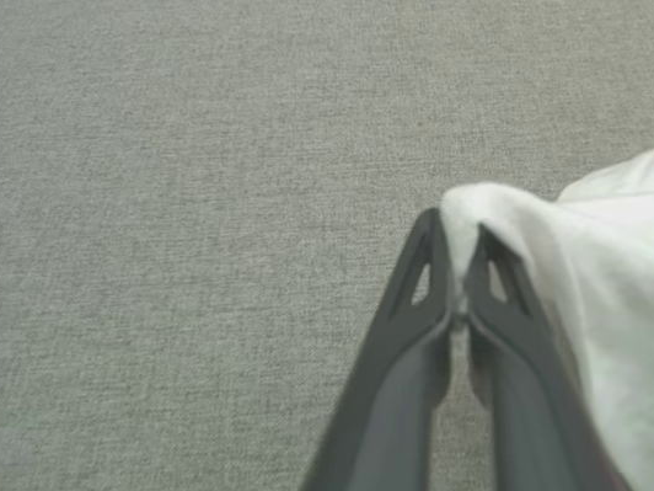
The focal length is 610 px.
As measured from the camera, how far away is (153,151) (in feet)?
0.789

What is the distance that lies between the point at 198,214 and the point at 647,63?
195mm

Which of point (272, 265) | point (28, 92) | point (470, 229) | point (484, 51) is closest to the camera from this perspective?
point (470, 229)

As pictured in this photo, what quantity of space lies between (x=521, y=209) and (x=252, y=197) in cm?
14.1

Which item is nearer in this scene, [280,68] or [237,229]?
[237,229]

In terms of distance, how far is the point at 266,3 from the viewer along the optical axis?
0.295m

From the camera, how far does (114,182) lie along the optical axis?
0.234m

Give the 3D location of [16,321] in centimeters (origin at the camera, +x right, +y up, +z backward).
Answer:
(-9.5, -2.3, -20.7)

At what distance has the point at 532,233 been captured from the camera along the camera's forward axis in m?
0.094

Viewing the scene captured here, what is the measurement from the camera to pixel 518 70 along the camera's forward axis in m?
0.243

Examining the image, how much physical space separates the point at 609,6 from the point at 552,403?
0.866ft

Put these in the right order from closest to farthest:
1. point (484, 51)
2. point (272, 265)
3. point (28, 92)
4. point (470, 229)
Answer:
point (470, 229), point (272, 265), point (484, 51), point (28, 92)

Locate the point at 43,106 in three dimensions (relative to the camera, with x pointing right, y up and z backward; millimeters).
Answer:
(-116, 59, -267)

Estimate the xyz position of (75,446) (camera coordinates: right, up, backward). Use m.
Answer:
(-0.067, -0.054, -0.183)

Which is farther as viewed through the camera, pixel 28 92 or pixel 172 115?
pixel 28 92

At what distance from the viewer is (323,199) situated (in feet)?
0.706

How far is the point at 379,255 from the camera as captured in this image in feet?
0.654

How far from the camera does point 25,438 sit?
7.33 inches

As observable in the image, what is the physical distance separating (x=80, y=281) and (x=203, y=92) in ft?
0.301

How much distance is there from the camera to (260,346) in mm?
189

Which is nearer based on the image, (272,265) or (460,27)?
(272,265)

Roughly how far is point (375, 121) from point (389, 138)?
1.1 centimetres
